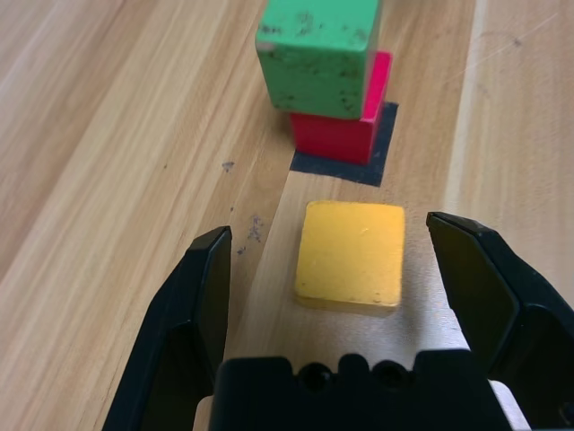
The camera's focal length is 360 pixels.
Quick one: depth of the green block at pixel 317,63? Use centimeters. 12.6 centimeters
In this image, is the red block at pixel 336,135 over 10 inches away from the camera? no
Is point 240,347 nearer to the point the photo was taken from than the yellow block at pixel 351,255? no
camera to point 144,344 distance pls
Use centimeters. 7.2 centimeters
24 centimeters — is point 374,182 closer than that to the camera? yes
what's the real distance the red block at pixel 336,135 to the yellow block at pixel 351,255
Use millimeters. 65 millimeters
